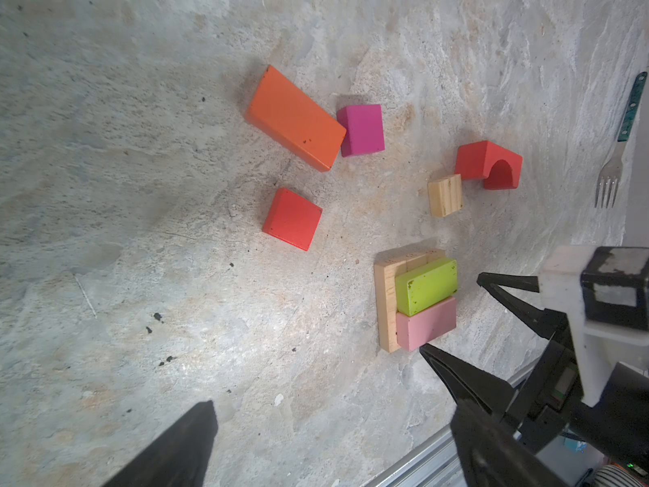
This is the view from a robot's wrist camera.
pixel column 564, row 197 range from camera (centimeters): 38
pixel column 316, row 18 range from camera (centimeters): 19
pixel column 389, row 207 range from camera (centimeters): 23
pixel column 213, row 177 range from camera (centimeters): 17
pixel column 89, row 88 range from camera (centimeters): 14
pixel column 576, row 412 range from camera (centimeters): 17
